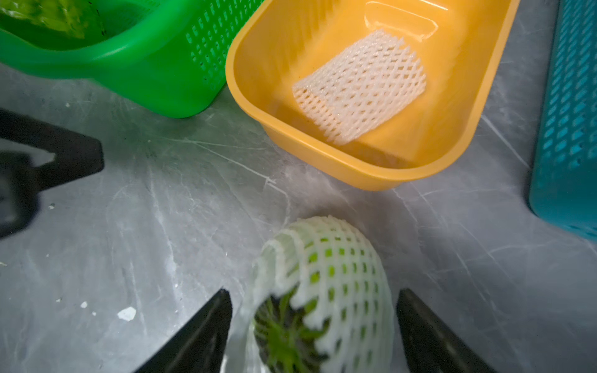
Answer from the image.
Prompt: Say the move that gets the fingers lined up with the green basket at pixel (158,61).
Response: 0.101 meters left, 0.093 meters up

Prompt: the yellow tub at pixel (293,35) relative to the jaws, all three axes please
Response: 0.015 meters left, 0.114 meters up, 0.163 meters forward

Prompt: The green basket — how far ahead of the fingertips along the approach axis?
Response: Approx. 0.094 meters

